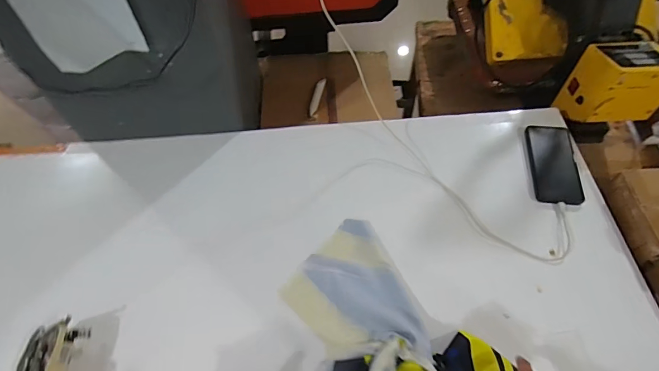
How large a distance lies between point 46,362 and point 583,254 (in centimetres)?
80.5

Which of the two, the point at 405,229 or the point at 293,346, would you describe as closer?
the point at 293,346

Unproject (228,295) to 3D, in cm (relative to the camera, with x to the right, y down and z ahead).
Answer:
(-16.5, 17.9, 64.7)

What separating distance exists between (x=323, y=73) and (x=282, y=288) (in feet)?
1.948

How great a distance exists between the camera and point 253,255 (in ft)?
2.239

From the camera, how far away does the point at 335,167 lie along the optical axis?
0.763 metres

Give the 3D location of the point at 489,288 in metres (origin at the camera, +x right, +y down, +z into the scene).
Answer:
(0.254, 0.164, 0.629)

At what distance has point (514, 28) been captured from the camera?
922 mm

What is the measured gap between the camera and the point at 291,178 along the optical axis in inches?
29.77

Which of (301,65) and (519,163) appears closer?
(519,163)

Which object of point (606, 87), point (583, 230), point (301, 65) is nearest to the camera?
point (583, 230)

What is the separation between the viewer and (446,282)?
0.646 metres

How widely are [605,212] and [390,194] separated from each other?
0.368 meters

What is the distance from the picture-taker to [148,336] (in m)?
0.604

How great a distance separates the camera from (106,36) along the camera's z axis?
0.573m

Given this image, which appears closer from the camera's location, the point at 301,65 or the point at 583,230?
the point at 583,230

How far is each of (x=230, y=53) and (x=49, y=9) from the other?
0.904 feet

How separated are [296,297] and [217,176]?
0.292 metres

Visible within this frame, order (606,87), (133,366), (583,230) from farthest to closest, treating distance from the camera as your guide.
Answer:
(606,87), (583,230), (133,366)

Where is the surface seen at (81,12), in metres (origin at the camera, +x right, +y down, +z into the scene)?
(-0.340, -0.238, 0.542)

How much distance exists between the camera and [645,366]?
1.810 feet

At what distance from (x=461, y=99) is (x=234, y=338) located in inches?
31.27

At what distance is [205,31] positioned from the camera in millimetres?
628
